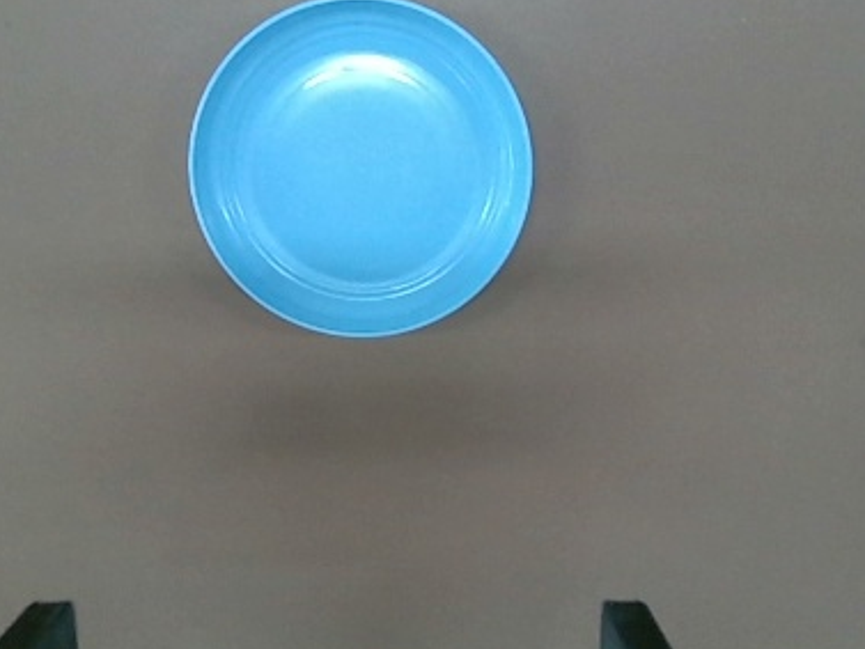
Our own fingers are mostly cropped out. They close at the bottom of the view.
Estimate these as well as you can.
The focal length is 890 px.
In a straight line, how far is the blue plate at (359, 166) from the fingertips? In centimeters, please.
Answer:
39.0 cm
